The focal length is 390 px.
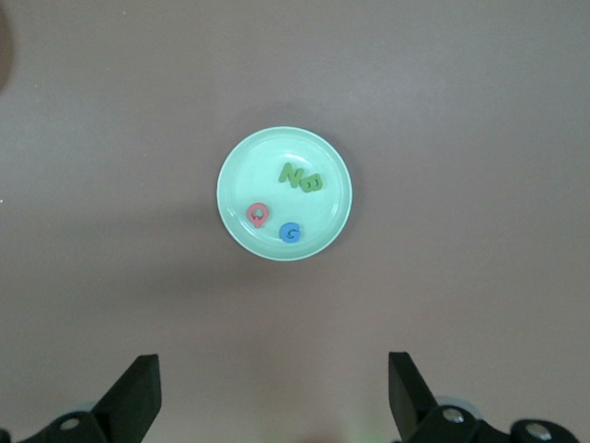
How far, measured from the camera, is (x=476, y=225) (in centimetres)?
59.1

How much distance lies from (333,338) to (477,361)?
0.799ft

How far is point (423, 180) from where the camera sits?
0.582 m

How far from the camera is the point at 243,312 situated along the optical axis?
633 millimetres

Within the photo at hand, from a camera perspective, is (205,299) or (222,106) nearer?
(222,106)

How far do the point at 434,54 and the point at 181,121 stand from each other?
379 mm

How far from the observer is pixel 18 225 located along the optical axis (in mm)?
618

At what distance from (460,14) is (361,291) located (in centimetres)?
42.9

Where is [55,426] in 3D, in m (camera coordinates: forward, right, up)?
(0.103, -0.064, -0.055)

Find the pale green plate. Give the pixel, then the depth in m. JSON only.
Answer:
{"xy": [252, 172], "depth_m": 0.585}

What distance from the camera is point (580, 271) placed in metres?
0.600

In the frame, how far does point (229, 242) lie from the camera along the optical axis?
611 millimetres

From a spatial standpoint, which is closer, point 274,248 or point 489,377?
point 274,248

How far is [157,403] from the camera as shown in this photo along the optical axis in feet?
0.481

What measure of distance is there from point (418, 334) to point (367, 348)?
86mm

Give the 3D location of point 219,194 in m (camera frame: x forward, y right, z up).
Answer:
(0.573, -0.111, 0.039)

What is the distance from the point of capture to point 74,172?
597 millimetres

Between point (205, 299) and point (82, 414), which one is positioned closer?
point (82, 414)
